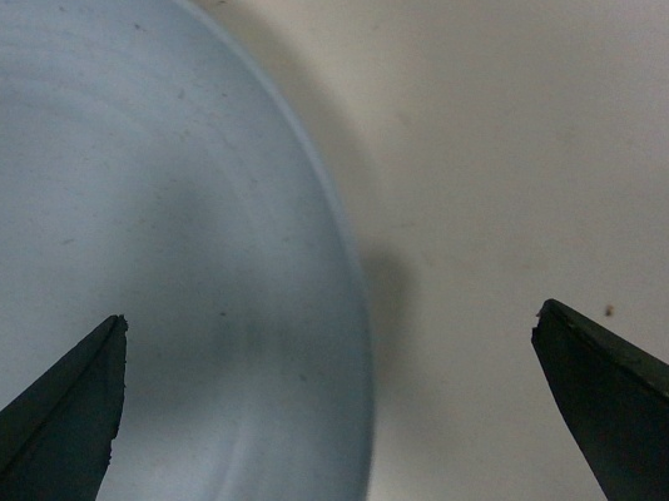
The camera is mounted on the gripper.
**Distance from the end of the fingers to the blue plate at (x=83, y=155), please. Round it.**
Roughly 3 in.

